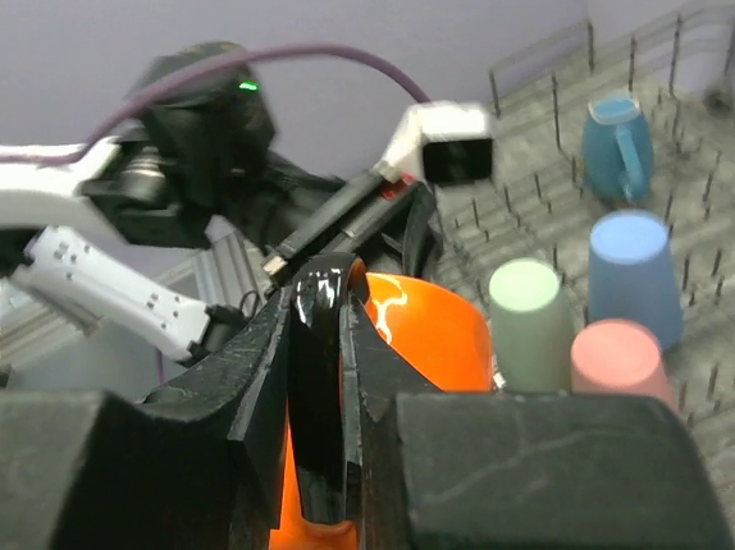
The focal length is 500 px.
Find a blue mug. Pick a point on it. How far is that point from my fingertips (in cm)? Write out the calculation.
Where the fingertips would meet: at (316, 302), depth ≈ 14.9 cm
Blue mug: at (616, 141), depth ≈ 56.9 cm
Forward = object depth - fingertip depth = 56.9 - 14.9 = 42.0 cm
Right of the fingertips ≈ 32.7 cm
Down from the fingertips ≈ -13.2 cm
Distance = √(forward² + right² + down²) = √(42.0² + 32.7² + (-13.2)²) = 54.8 cm
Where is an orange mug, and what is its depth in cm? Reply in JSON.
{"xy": [418, 329], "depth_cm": 20.3}
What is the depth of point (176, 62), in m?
0.269
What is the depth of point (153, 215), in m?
0.316
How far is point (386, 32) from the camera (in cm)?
75.4
